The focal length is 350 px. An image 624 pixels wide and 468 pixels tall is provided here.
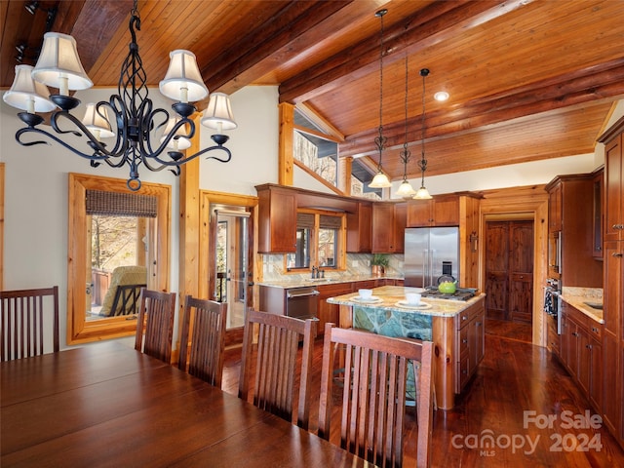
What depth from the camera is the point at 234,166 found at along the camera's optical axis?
15.2 ft

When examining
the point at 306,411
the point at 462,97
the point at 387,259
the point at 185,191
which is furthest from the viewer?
the point at 387,259

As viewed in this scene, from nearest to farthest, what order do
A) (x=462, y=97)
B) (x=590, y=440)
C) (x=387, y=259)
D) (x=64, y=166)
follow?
(x=590, y=440) < (x=64, y=166) < (x=462, y=97) < (x=387, y=259)

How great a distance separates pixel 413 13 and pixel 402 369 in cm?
350

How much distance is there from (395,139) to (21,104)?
4.96 m

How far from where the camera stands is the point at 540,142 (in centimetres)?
519

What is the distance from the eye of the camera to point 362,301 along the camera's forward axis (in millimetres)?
3129

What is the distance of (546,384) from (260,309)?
3395 mm

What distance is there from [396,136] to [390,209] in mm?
1356

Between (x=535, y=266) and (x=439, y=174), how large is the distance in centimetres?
223

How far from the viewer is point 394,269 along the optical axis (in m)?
6.74

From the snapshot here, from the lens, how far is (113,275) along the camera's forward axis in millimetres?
3658

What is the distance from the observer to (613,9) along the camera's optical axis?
3.14m

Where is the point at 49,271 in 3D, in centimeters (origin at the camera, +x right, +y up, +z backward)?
(-241, -34, -318)

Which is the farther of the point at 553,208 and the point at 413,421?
the point at 553,208

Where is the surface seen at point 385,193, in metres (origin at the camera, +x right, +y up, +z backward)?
(1.50, 0.82, -7.06)

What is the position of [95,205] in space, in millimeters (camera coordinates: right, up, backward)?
(-2146, 285, -3439)

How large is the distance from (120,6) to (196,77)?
2.39 feet

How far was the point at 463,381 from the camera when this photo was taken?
127 inches

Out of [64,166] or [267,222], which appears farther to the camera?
[267,222]

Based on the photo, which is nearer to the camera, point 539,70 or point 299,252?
point 539,70

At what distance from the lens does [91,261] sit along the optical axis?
3471 millimetres

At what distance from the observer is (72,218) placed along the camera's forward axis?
129 inches
